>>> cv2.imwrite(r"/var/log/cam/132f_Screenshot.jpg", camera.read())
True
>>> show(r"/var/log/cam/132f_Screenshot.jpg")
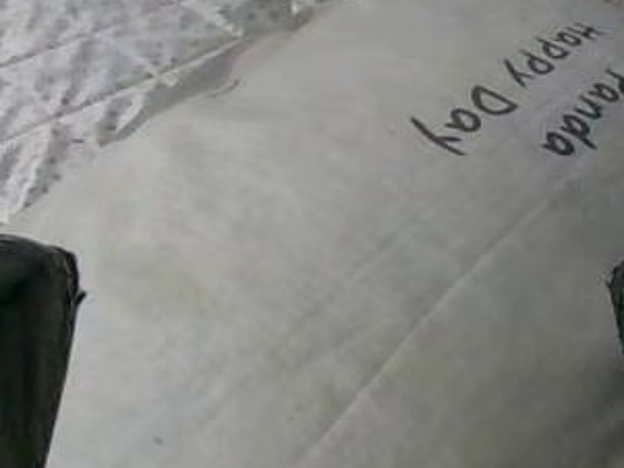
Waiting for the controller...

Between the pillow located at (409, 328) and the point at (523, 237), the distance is 74 mm.
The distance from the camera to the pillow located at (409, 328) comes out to 320 mm.
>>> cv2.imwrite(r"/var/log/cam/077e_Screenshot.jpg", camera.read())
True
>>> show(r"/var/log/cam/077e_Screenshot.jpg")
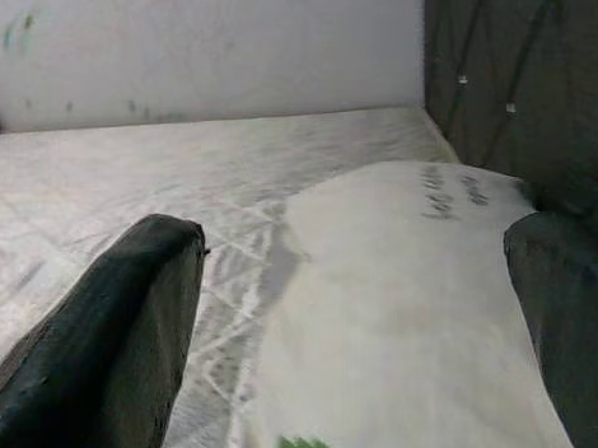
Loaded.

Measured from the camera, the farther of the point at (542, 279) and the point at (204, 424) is the point at (204, 424).
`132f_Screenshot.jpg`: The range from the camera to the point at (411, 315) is 323 mm.
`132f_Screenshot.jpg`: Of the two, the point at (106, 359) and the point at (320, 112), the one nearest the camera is the point at (106, 359).
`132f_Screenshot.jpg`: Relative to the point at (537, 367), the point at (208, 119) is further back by 95 mm.
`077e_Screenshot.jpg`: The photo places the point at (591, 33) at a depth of 488 mm.
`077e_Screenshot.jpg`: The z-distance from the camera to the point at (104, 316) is 67 mm.
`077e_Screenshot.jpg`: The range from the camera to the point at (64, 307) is 69 mm.
